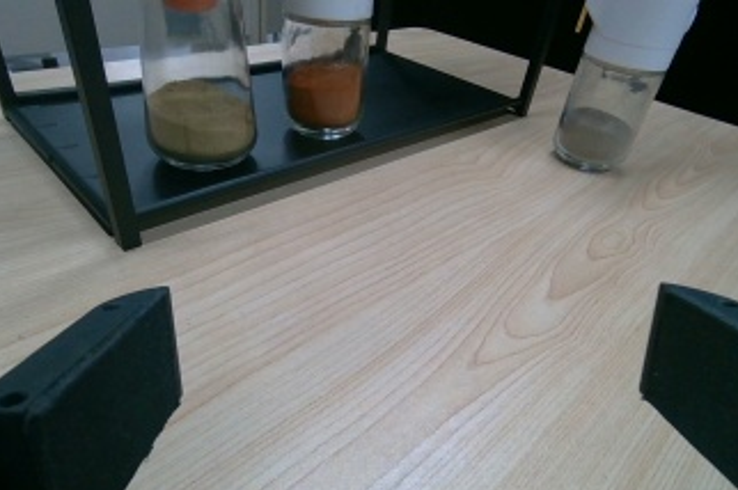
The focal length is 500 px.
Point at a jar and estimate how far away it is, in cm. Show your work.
Position in the image: (200, 117)
Edges: (143, 85), (250, 85)
Span in pixels = 250 - 143 = 107 px
Actual span ~ 6.1 cm
Depth = focal length * actual span / span in pixels = 500 * 6.1 / 107 = 28.5 cm
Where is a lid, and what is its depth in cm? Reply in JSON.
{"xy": [638, 28], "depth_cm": 32.9}
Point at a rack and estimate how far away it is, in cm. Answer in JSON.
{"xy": [95, 115], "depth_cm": 21.7}
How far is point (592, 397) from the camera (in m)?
0.212
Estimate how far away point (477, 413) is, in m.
0.198
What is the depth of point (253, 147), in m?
0.324
